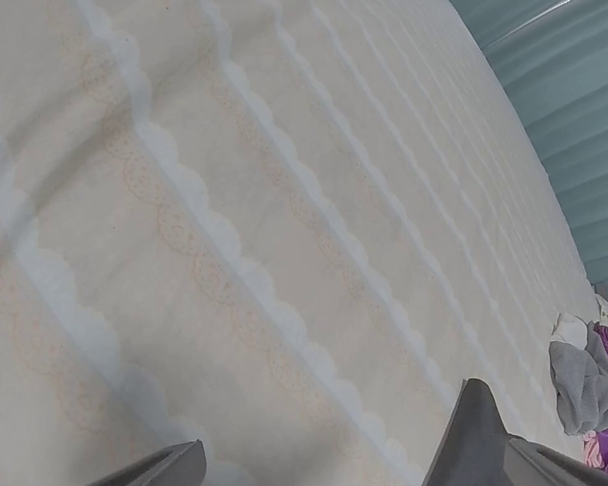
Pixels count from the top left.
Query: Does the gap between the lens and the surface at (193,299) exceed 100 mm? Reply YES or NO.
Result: YES
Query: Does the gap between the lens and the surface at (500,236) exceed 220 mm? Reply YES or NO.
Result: YES
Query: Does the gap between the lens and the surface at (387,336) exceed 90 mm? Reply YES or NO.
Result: YES
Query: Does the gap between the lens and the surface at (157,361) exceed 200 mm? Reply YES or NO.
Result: NO
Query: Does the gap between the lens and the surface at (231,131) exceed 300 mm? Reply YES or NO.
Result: NO
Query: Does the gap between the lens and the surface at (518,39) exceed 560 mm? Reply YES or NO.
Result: YES
